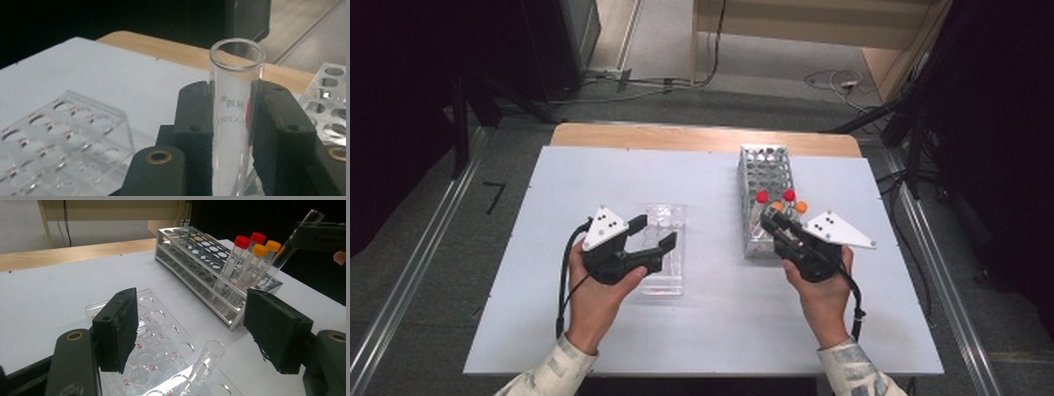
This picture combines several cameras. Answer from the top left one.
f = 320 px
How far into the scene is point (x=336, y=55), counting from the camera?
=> about 196.3 centimeters
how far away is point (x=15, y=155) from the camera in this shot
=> about 24.9 centimeters
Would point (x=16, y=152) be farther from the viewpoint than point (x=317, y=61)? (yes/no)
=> no
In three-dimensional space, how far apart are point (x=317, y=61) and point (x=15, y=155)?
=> about 198.3 centimeters
